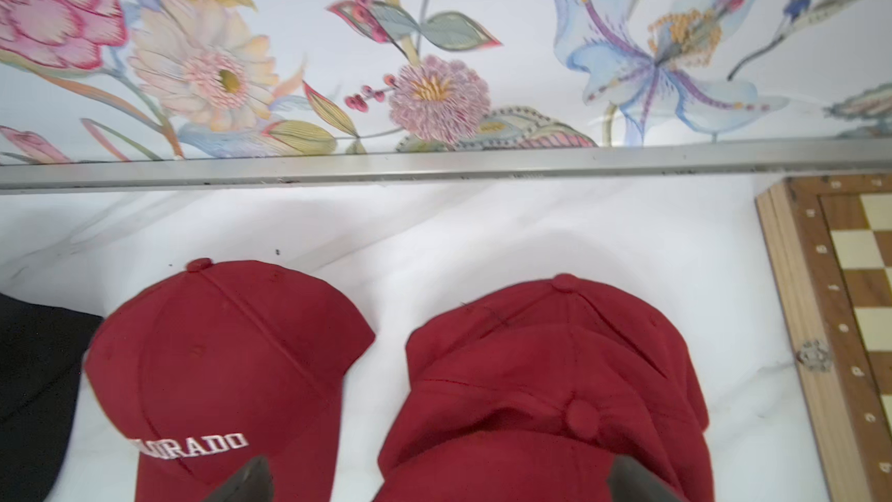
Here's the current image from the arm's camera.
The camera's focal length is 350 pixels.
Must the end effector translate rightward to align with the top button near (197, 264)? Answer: No.
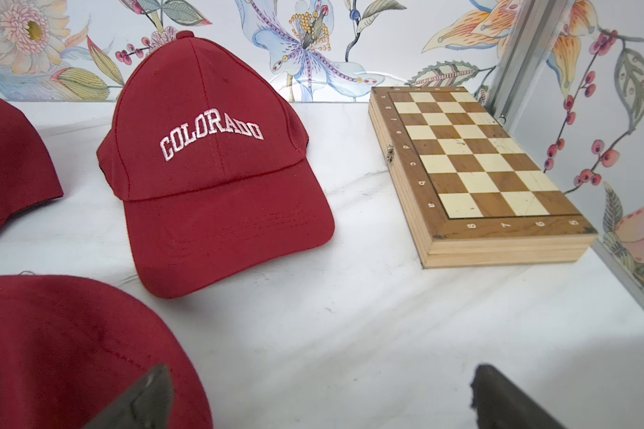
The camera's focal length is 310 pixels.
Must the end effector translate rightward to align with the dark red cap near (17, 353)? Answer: No.
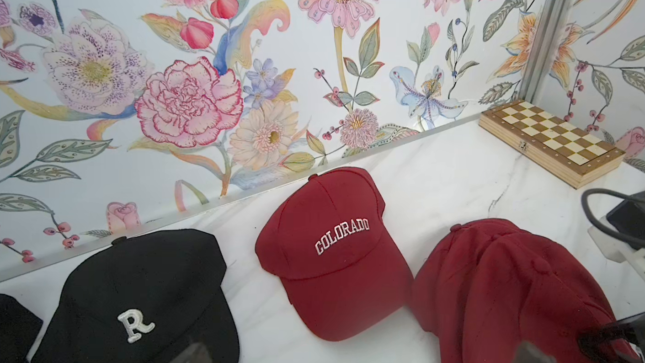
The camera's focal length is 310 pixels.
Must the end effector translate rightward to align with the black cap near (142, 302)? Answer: No.
